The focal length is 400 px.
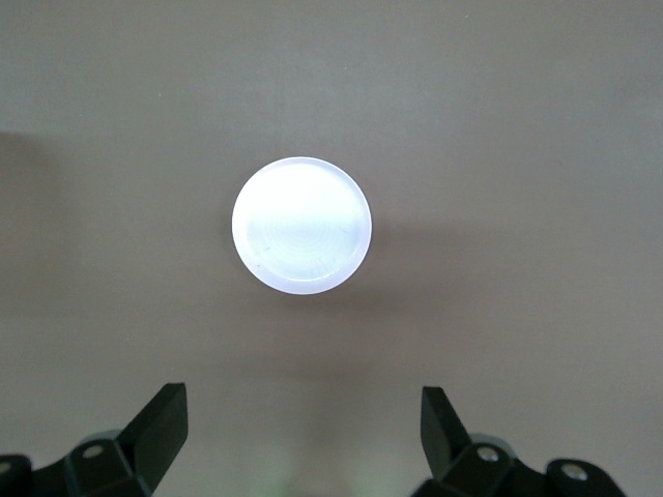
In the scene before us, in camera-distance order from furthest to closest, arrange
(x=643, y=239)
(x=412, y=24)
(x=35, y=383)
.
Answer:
(x=35, y=383)
(x=643, y=239)
(x=412, y=24)

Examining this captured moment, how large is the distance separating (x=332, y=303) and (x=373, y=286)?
64 mm

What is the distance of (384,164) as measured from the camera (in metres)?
0.530

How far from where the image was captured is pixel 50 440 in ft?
2.081

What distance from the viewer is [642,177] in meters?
0.529

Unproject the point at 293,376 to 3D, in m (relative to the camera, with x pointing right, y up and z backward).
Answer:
(-0.061, -0.190, -0.603)

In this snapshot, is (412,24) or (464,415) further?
(464,415)

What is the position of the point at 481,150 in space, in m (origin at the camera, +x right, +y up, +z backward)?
(0.193, 0.131, -0.525)

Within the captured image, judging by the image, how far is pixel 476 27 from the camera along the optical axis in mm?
492

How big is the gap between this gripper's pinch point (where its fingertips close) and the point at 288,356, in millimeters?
446

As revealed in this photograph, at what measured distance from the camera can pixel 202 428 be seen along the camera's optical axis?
0.625 m

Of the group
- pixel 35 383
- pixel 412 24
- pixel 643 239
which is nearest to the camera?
pixel 412 24

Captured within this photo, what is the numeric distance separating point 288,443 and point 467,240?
0.416 meters

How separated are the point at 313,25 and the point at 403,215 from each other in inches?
10.49

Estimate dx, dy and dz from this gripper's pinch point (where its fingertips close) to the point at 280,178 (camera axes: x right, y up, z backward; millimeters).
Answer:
(-60, 154, -366)

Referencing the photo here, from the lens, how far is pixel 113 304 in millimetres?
580

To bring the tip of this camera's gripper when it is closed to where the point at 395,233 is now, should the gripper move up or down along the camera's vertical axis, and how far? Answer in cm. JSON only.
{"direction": "up", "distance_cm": 8.3}

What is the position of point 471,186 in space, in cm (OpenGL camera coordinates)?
(18.4, 8.5, -53.6)

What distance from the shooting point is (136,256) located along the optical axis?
0.564m

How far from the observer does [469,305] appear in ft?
1.881

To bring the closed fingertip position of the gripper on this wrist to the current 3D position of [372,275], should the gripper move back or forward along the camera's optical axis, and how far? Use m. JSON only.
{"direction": "forward", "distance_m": 0.402}

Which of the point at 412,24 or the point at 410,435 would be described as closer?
the point at 412,24

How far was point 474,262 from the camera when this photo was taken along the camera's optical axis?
0.559 metres

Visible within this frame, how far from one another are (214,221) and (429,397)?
0.464 meters

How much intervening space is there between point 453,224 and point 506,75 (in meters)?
0.199

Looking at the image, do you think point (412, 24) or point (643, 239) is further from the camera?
point (643, 239)

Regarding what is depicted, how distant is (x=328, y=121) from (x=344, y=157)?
0.165 feet
